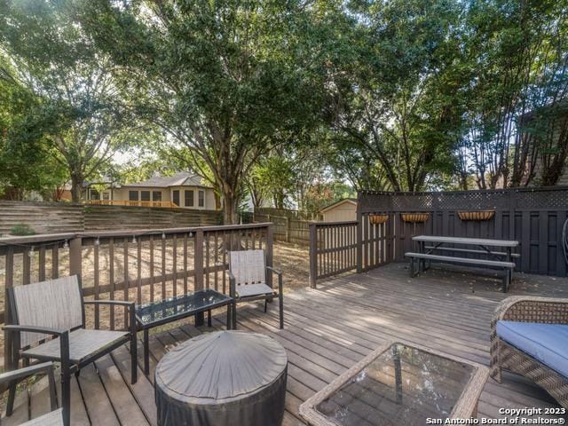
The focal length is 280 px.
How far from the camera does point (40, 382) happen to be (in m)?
2.30

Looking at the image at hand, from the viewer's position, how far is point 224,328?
3348mm

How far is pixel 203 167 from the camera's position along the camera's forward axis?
49.0 ft

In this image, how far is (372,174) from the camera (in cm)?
1218

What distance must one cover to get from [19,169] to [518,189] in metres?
17.0

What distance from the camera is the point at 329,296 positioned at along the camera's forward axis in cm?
446

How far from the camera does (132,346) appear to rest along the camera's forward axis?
2262 millimetres

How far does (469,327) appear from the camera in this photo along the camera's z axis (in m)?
3.22

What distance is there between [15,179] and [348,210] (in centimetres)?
1434

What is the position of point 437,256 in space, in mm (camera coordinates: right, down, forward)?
(2842, 811, 5098)

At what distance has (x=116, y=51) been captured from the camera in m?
6.97

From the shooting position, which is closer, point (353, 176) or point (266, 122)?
point (266, 122)

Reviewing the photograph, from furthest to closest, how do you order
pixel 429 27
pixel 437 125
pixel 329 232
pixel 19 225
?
1. pixel 19 225
2. pixel 437 125
3. pixel 429 27
4. pixel 329 232

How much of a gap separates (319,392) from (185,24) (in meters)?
7.23

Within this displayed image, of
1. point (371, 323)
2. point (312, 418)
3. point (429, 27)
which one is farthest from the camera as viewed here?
point (429, 27)

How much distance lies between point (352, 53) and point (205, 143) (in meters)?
6.02

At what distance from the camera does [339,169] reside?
1261cm

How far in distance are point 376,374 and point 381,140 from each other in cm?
898

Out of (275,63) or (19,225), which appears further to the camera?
(19,225)

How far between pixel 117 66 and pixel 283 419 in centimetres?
1004

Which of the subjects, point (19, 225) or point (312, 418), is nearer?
point (312, 418)

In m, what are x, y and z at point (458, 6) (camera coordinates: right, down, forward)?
(4.14, -4.89, 6.55)

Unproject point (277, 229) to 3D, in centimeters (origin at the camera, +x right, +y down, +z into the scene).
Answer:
(-30, 73, 1224)
